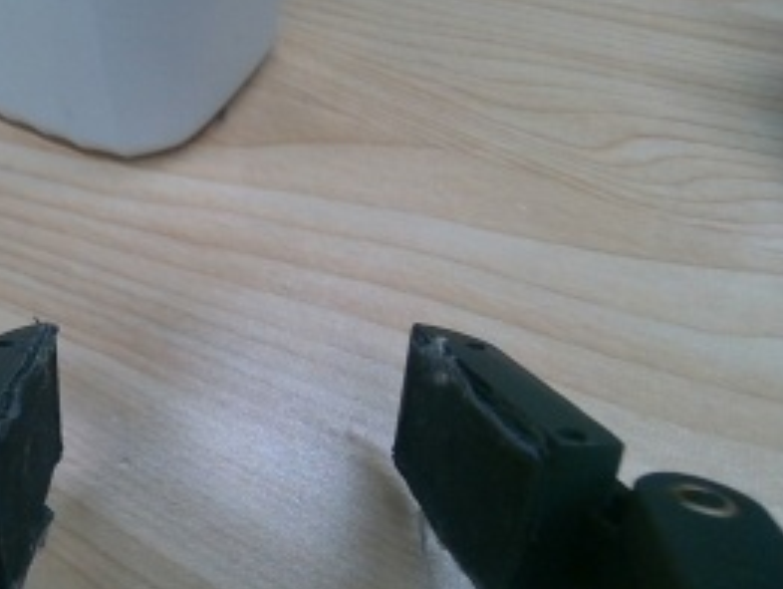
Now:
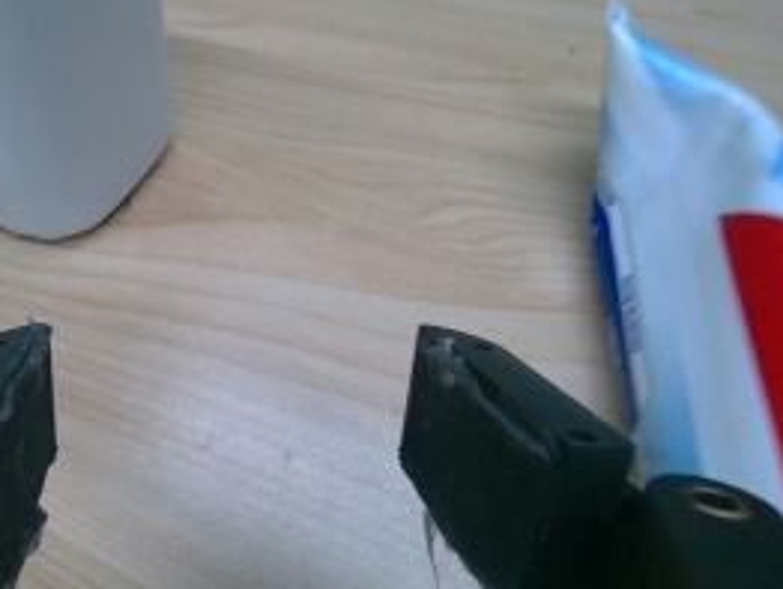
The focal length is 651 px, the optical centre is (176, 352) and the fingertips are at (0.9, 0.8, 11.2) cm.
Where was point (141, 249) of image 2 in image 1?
[245, 174]
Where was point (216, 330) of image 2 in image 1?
[351, 280]
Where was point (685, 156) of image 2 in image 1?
out of view
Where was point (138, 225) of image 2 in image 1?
[239, 144]
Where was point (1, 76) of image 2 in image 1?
out of view
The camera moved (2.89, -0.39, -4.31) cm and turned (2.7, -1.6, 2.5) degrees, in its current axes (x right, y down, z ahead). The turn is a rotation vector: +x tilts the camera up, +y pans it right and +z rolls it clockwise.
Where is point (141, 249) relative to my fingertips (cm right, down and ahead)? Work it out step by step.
In image 1: (245, 174)
Lens distortion: small
Corrected for the turn = (245, 174) rotated by (-2.7, 1.6, -2.5) degrees = (255, 203)
Parallax in x = 255 - 141 = 114 px
Pixels from centre = 255 - 176 = 79 px
Depth = (focal length × move right - pixels from centre × move ahead) / parallax = (651 × 2.89 - 79 × (-4.31)) / 114 = (1881.39 - (-340.49)) / 114 = 2221.88 / 114 = 19.5 cm
Right of the camera = (x - centre x) × depth / focal length = (141 - 176) × 19.5 / 651 = -1.0 cm
Down from the camera = (y - centre y) × depth / focal length = (249 - 352) × 19.5 / 651 = -3.1 cm
From the fingertips = (right, down, depth) - fingertips = (-1.0, -3.1, 19.5) - (0.9, 0.8, 11.2) = (-1.9, -3.9, 8.3) cm
Between the fingers? no
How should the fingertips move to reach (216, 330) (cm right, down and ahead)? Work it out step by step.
In image 1: (351, 280)
Lens distortion: small
Corrected for the turn = (351, 280) rotated by (-2.7, 1.6, -2.5) degrees = (367, 302)
Parallax in x = 367 - 216 = 151 px
Pixels from centre = 367 - 176 = 191 px
Depth = (focal length × move right - pixels from centre × move ahead) / parallax = (651 × 2.89 - 191 × (-4.31)) / 151 = (1881.39 - (-823.21)) / 151 = 2704.6 / 151 = 17.9 cm
Right of the camera = (x - centre x) × depth / focal length = (216 - 176) × 17.9 / 651 = 1.1 cm
Down from the camera = (y - centre y) × depth / focal length = (330 - 352) × 17.9 / 651 = -0.6 cm
From the fingertips = (right, down, depth) - fingertips = (1.1, -0.6, 17.9) - (0.9, 0.8, 11.2) = (0.2, -1.4, 6.7) cm
Between the fingers? no
